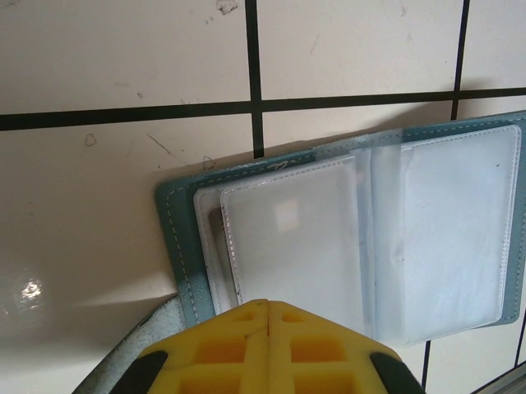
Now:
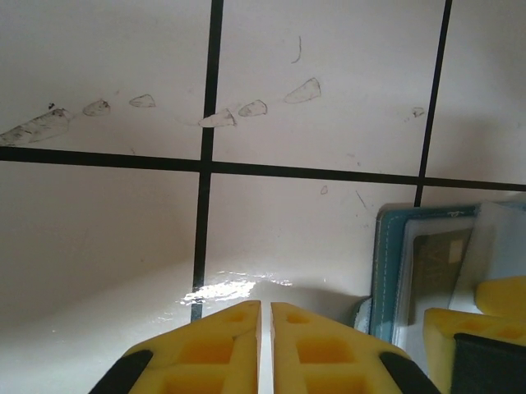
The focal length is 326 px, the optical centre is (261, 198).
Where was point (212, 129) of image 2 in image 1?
out of view
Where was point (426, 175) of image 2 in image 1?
[264, 95]
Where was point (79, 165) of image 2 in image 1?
out of view
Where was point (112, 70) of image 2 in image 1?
out of view
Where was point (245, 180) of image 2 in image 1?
out of view
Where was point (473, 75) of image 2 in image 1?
out of view
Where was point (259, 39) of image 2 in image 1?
out of view
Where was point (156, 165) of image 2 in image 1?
out of view
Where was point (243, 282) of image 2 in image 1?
out of view
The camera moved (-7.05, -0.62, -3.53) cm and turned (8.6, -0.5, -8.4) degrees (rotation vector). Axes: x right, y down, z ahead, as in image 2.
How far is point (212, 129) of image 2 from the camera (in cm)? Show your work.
In image 1: out of view, so can't triangulate
Estimated depth ≈ 10.8 cm
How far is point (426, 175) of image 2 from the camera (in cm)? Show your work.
In image 1: (264, 95)
Lens distortion: small
Without the rotation = (264, 95) rotated by (-8.6, 0.5, 8.4) degrees = (278, 148)
Shift in x = 278 - 426 = -148 px
Pixels from centre = 278 - 261 = 17 px
Depth = (focal length · move right - pixels from centre · move ahead) / shift = (326 · (-7.05) - 17 · (-3.53)) / (-148) = (-2298.3 - (-60.01)) / (-148) = -2238.29 / (-148) = 15.1 cm
